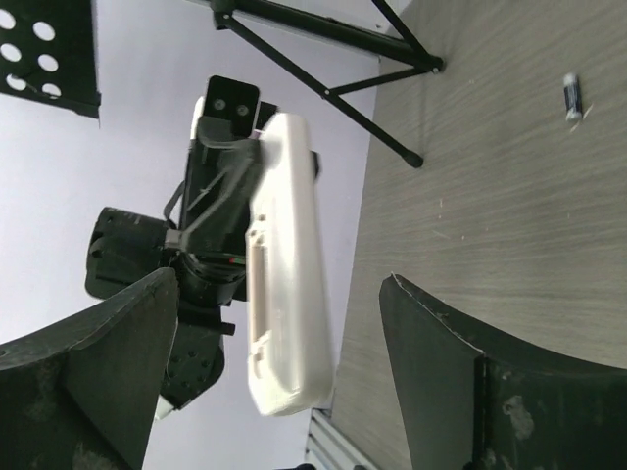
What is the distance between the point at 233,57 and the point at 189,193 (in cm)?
61.6

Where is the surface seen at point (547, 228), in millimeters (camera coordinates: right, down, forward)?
(195, -5, 365)

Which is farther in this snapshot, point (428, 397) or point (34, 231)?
point (34, 231)

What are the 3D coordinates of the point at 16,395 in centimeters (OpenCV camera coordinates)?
(-4.4, 2.3, 5.9)

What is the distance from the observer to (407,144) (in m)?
0.63

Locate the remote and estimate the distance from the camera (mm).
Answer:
(288,264), 160 mm

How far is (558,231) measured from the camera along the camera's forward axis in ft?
1.16

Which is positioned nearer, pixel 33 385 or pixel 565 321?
pixel 33 385

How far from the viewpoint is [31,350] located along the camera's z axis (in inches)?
2.98

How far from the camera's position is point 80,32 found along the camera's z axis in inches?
18.23

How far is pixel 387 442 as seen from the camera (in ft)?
1.75

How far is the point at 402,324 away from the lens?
127 mm

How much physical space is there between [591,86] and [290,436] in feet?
2.29

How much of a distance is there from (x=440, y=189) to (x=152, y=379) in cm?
46.5

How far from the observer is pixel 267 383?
152 millimetres

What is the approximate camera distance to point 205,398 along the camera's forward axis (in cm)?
72.8

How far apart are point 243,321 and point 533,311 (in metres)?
0.51

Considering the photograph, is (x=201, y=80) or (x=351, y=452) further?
(x=201, y=80)
